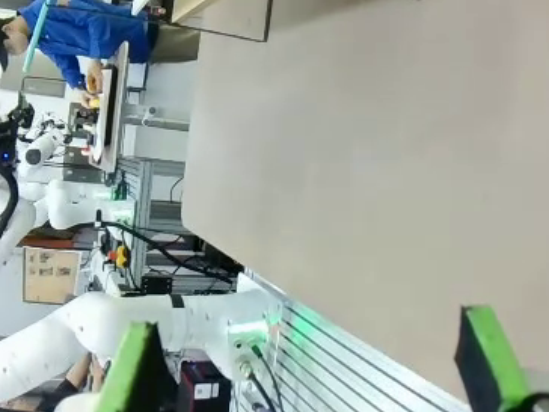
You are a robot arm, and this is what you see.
Depth of the spot at x=195, y=198 from the viewer? Roughly is fine. Spell it out.
Forty-six inches

The spot at x=424, y=5 or the spot at x=346, y=206: which one is nearer the camera?
The spot at x=424, y=5

So how far away from us is the spot at x=136, y=239 in this picture? Roughly is fine. Spell it out.
Ninety-four inches

Next: depth of the spot at x=147, y=199 minus depth of the spot at x=445, y=89. Roughly is fine. Spell it out.
Seventy-eight inches

depth from camera for the spot at x=322, y=365
Roughly is fine. Spell it out.
Thirty-six inches

Calculate the distance from the spot at x=322, y=365 to the spot at x=147, y=199. Roughly is fine. Spell it out.
Sixty-seven inches

